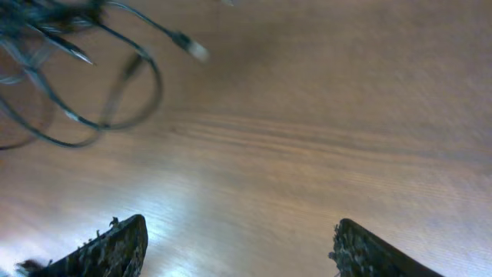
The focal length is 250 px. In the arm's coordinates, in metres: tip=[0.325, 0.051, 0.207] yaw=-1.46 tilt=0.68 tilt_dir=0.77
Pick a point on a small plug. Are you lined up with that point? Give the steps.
Small plug: at (198, 49)
Going straight down, the gripper lands at: (327, 183)
Gap right in the picture ≈ -0.184 m
Gap up in the picture ≈ 0.194 m
Picture right, in the arm's axes = (cos(yaw), sin(yaw)) = (cos(-1.46), sin(-1.46)) = (0.111, -0.994)
Picture up, in the arm's axes = (-sin(yaw), cos(yaw)) = (0.994, 0.111)
Move = gap right · picture right + gap up · picture up = -0.184 · (0.111, -0.994) + 0.194 · (0.994, 0.111) = (0.172, 0.204) m
Target = tip + move = (0.325, 0.051) + (0.172, 0.204) = (0.497, 0.255) m
Distance to move = √(0.172² + 0.204²) = 0.267 m
Lined up (within 0.02 m)? 0.267 ≥ 0.02, so no
